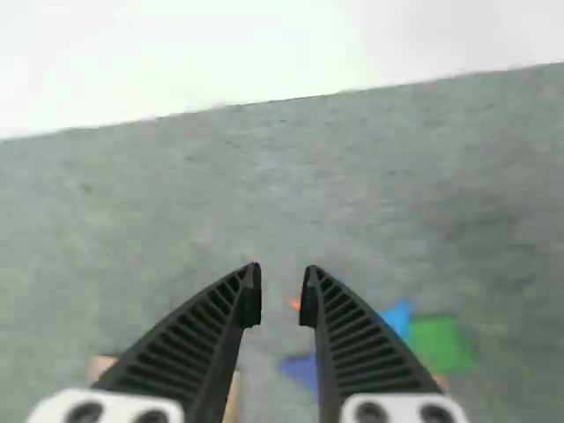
Input: The point at (463, 317) is how far from the camera?
Output: 295 mm or so.
Input: Roughly how far is the point at (115, 306) from the point at (187, 360) in the actual scene?
Output: My estimate is 300 mm.
Input: Now determine: the point at (187, 360) or the point at (59, 262), which is farther from the camera?
Output: The farther one is the point at (59, 262).
Input: From where this photo was taken, how far away is the point at (199, 191)?
Output: It's roughly 380 mm from the lens.
